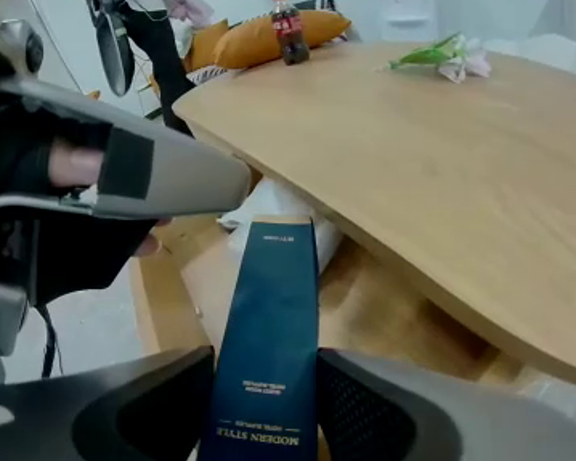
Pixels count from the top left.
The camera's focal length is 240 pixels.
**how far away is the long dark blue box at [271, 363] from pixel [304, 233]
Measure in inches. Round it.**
Estimated: 3 inches.

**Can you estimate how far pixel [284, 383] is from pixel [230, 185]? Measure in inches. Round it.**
My estimate is 3 inches.

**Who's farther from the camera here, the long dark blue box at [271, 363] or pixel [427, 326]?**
Pixel [427, 326] is further.

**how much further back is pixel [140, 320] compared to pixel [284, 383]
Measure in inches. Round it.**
Something like 3 inches.

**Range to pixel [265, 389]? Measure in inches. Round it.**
The camera is 3 inches from pixel [265, 389].

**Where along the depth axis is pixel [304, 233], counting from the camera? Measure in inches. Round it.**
That's 5 inches.

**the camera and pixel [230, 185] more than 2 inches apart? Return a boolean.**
true

